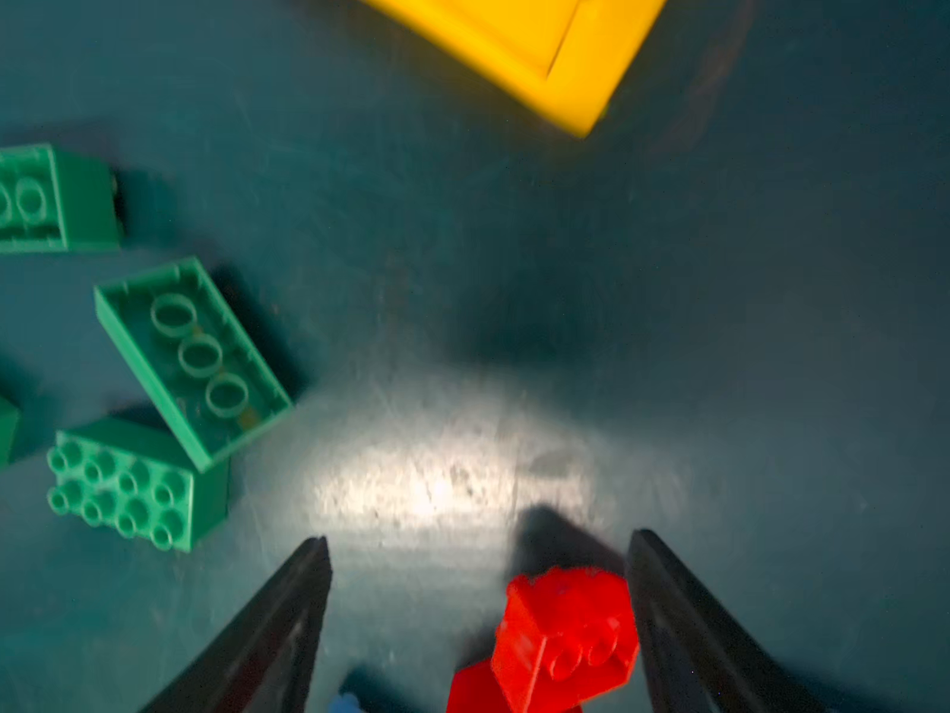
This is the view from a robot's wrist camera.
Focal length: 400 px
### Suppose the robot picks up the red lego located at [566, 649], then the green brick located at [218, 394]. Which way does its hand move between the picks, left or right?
Left

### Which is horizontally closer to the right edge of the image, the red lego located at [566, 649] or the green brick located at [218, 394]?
The red lego

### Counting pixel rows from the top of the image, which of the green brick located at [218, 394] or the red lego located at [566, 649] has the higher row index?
The red lego

